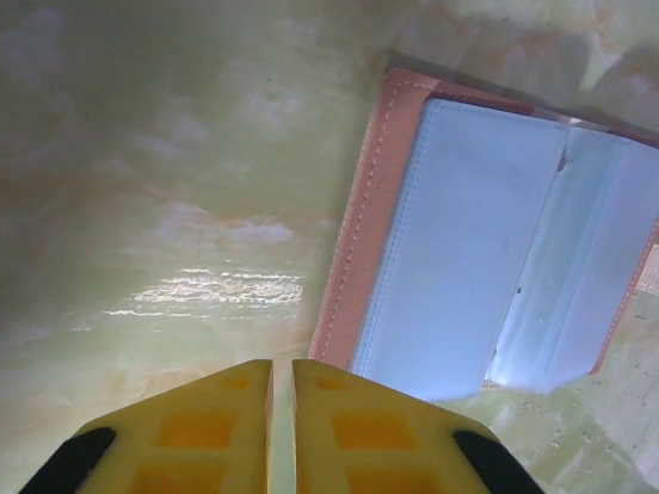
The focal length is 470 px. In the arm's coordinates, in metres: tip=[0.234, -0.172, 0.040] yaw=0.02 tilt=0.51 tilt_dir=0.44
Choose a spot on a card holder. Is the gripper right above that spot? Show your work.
Card holder: pixel (498, 226)
Going straight down, the gripper lands at: (230, 291)
Offset right in the picture ≈ 0.080 m
Offset up in the picture ≈ 0.009 m
Picture right, in the arm's axes = (cos(yaw), sin(yaw)) = (cos(0.02), sin(0.02)) = (1.000, 0.020)
Picture up, in the arm's axes = (-sin(yaw), cos(yaw)) = (-0.020, 1.000)
Move = offset right × picture right + offset up × picture up = 0.080 × (1.000, 0.020) + 0.009 × (-0.020, 1.000) = (0.080, 0.011) m
Goal = tip + move = (0.234, -0.172) + (0.080, 0.011) = (0.314, -0.161) m
Distance to move = √(0.080² + 0.011²) = 0.081 m
Lined up (within 0.02 m)? 0.081 ≥ 0.02, so no
